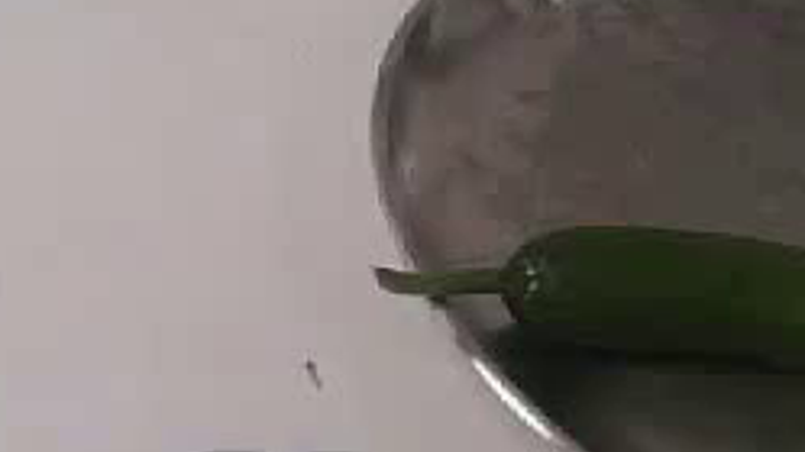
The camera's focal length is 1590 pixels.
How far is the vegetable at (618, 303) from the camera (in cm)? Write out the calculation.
Real size ≈ 2.6 cm
Edge pixels: (612, 353), (629, 228)
Size in pixels = sqrt((629 - 612)^2 + (353 - 228)^2) = 126 px
Depth = focal length * real size / size in pixels = 1590 * 2.6 / 126 = 32.8 cm
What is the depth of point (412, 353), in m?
0.325
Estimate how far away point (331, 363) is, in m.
0.320
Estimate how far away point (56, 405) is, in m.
0.303
